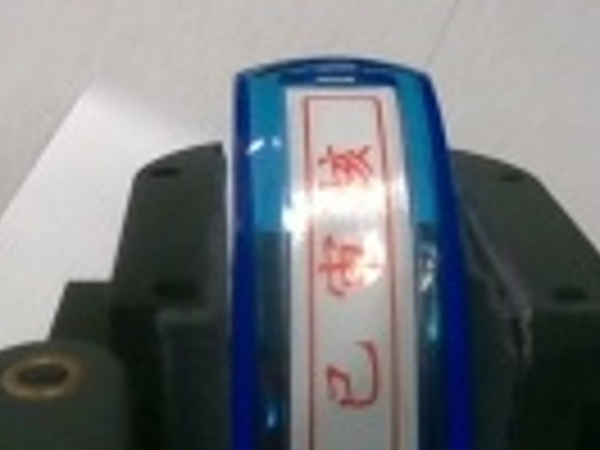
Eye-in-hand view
The blue stamp @ (343, 347) lies at roughly 0.093 metres from the camera.
Looking through the camera, the surface at (506, 6) is about 0.225 metres away.
A string stretched from the blue stamp @ (343, 347) to the surface at (506, 6) would measure 0.150 metres.
